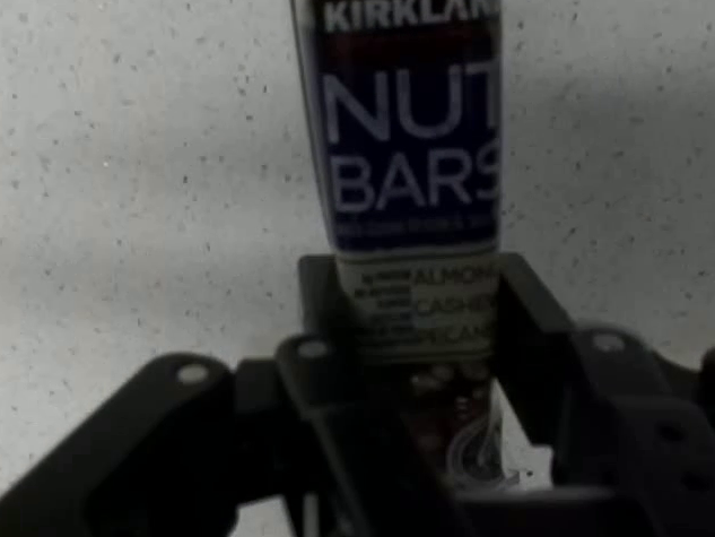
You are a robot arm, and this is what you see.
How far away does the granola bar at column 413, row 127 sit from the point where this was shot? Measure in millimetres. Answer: It's 141 mm away.
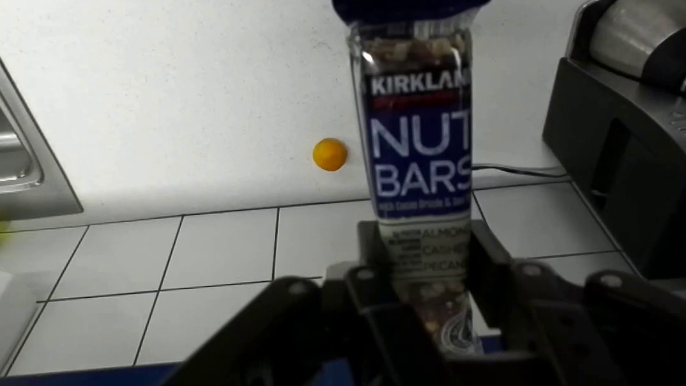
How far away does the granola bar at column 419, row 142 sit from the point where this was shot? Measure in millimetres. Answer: It's 141 mm away.
